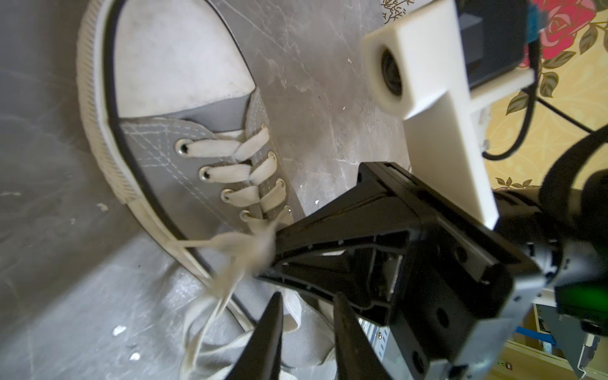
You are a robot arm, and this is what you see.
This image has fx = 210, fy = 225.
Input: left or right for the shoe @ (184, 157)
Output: left
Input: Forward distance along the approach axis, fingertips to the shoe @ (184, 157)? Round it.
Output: approx. 3cm
